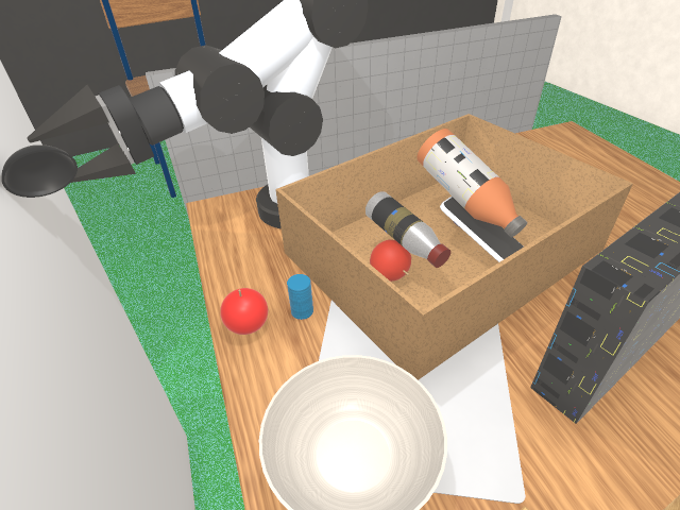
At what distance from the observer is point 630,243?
42.9cm

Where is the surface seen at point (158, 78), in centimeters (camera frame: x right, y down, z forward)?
(-32.5, -31.8, 82.2)

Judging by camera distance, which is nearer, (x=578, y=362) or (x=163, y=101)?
(x=578, y=362)

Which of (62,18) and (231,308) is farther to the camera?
(62,18)

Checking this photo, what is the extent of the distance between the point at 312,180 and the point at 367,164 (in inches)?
4.05

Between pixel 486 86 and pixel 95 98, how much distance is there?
0.86 m

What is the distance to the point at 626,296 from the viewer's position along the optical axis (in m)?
0.39

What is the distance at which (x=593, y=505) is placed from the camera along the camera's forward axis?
1.435 ft

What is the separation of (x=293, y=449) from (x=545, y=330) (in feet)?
1.17

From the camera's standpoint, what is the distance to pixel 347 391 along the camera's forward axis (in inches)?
20.36

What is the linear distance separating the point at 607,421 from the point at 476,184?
1.080 feet

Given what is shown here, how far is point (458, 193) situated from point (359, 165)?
161 millimetres

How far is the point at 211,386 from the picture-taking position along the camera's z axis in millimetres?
1436

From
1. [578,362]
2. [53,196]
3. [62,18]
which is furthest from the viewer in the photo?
[62,18]

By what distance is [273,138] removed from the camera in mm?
662

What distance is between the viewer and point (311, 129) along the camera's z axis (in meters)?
0.69

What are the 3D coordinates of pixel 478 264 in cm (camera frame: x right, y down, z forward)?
(21.0, 1.4, 69.4)

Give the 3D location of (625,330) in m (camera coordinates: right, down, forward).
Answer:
(0.250, 0.067, 0.402)

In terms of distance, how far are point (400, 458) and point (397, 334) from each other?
0.13 metres

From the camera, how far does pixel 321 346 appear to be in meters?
0.59

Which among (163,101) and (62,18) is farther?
(62,18)

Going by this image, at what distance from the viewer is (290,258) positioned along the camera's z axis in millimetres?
718

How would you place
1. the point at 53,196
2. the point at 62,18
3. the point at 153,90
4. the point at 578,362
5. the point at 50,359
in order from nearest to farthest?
1. the point at 578,362
2. the point at 50,359
3. the point at 153,90
4. the point at 53,196
5. the point at 62,18
